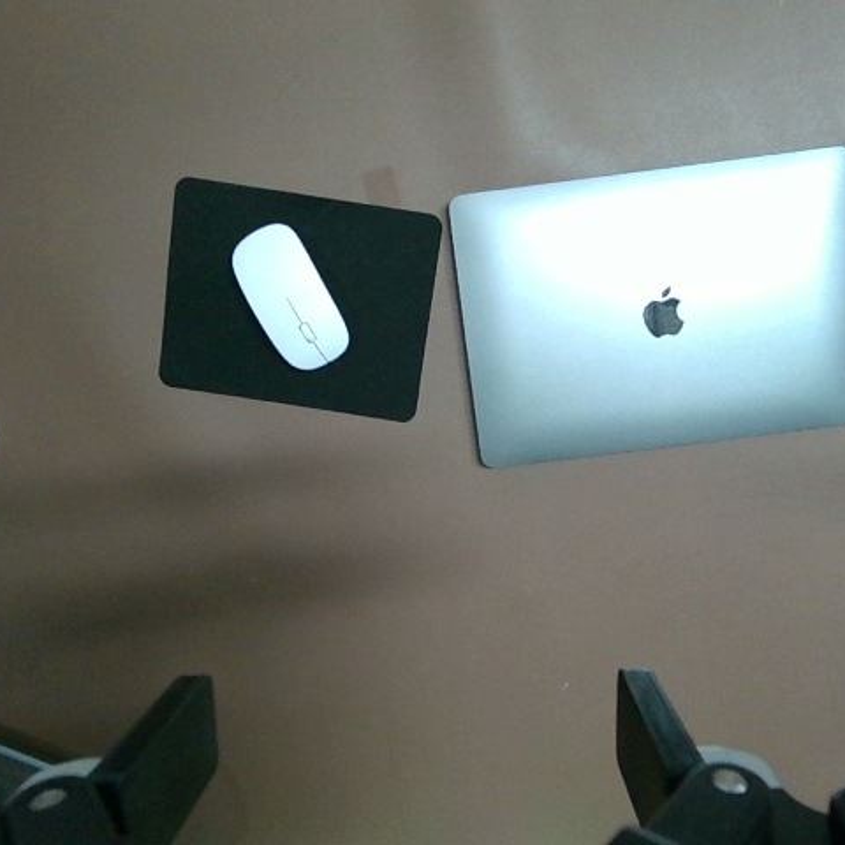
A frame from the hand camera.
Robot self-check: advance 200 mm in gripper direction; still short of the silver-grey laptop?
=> yes
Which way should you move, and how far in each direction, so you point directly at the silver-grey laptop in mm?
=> 155 mm to the right and 123 mm up
